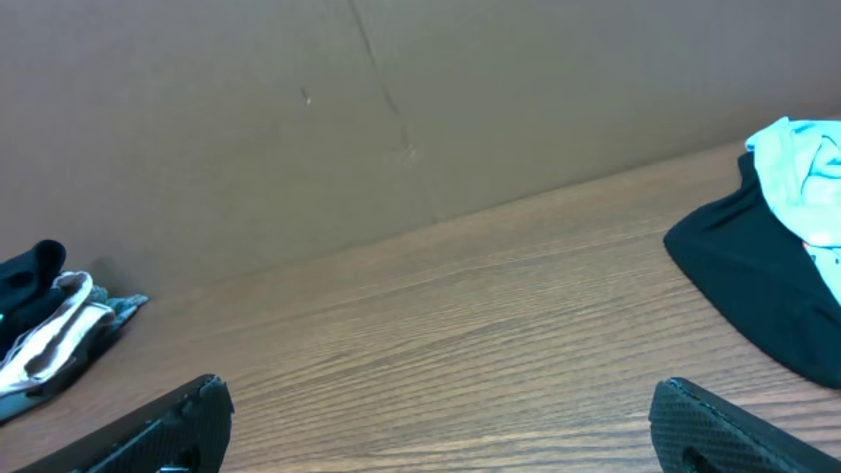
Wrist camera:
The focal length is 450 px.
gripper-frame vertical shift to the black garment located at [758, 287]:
down: 3.9 inches
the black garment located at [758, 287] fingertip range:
12.8 inches
